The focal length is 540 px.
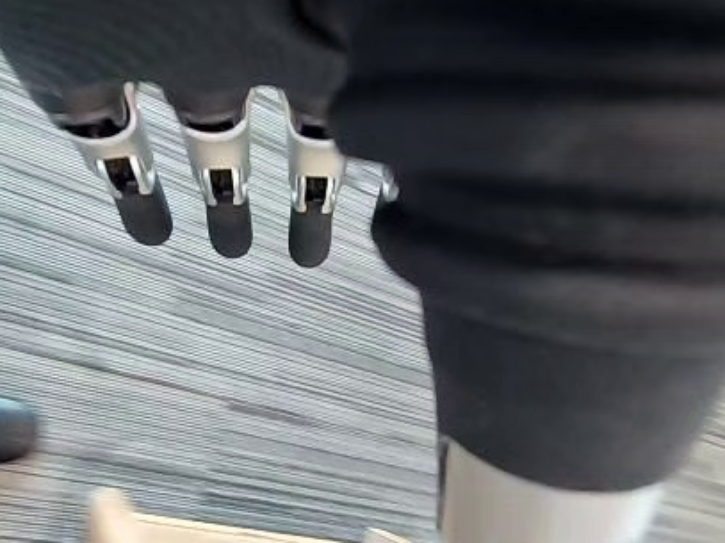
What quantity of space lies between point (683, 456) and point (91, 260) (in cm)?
56.9

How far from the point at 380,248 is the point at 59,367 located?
0.538m

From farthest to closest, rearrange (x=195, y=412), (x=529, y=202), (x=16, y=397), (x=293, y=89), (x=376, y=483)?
1. (x=376, y=483)
2. (x=195, y=412)
3. (x=16, y=397)
4. (x=293, y=89)
5. (x=529, y=202)

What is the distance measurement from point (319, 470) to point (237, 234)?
1.625 feet

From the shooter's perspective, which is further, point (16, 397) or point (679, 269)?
point (16, 397)

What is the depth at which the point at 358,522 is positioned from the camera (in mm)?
631

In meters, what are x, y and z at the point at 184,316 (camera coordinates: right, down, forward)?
(-0.197, 0.049, 0.576)

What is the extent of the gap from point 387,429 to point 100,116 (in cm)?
60.6

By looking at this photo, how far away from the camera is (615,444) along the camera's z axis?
66 mm

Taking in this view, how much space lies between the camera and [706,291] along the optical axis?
0.056 metres

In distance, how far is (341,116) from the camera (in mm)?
65

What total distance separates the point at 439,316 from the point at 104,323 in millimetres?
544

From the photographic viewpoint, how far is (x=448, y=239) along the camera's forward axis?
60 mm

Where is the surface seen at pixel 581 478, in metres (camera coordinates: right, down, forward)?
(0.027, 0.026, 0.067)

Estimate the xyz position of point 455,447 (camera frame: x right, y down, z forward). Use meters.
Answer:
(0.013, 0.025, 0.075)

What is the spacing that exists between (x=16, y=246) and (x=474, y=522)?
562 mm

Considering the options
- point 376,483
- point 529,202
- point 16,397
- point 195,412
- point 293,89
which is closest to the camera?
point 529,202

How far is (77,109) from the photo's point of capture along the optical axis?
119 mm

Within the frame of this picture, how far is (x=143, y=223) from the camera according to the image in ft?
0.568

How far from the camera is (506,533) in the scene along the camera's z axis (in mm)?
74

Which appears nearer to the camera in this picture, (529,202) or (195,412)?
(529,202)

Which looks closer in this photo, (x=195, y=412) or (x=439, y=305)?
(x=439, y=305)

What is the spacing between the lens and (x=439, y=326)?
6.8 centimetres
